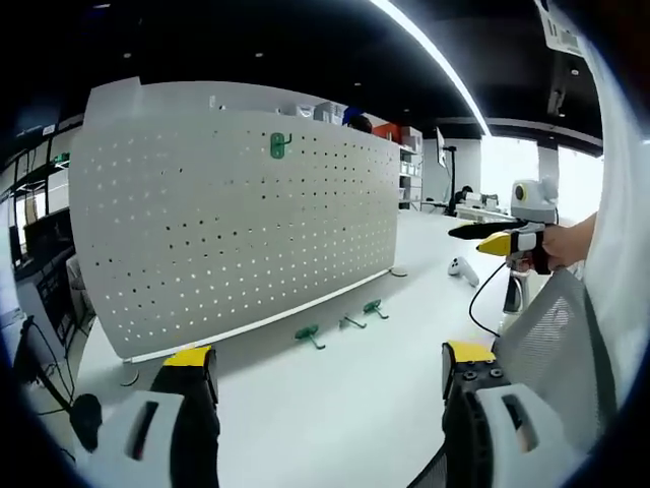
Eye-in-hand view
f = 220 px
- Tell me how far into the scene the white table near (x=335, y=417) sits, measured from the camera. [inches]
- I'd estimate 7.8 in.
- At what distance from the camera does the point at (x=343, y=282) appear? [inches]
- I'd say 19.7 in.
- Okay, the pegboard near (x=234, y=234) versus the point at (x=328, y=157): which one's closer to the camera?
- The pegboard near (x=234, y=234) is nearer.
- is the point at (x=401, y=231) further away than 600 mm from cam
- Yes
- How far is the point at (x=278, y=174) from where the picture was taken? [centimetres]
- I'd say 33.2 cm.
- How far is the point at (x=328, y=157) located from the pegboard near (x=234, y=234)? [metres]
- Roughly 0.226 m.
